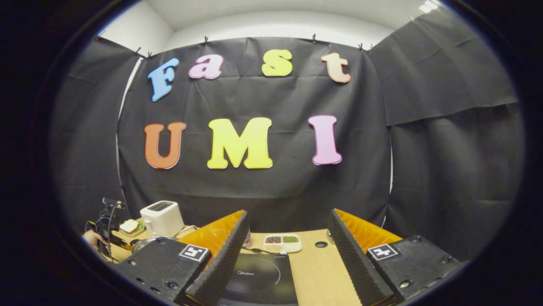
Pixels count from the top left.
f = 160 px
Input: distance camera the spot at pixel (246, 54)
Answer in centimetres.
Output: 91.1
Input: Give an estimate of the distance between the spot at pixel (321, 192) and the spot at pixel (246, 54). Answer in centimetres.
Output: 113.4
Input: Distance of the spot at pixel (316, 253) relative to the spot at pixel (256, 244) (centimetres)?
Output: 26.6
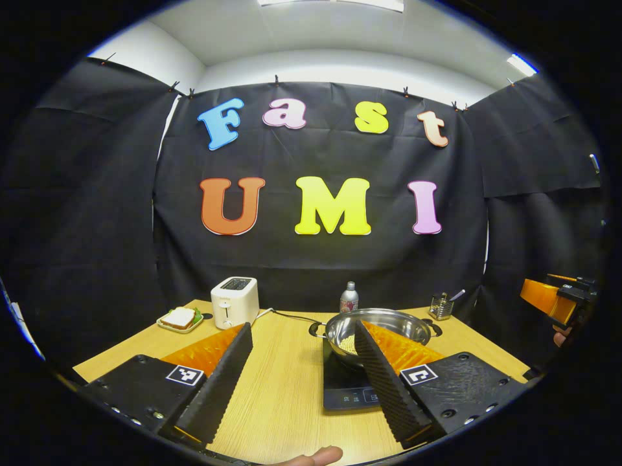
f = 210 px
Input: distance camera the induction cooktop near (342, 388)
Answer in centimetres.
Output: 28.2
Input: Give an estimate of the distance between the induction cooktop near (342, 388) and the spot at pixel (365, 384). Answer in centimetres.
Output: 4.8
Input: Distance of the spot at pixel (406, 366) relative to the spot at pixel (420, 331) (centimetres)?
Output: 42.3
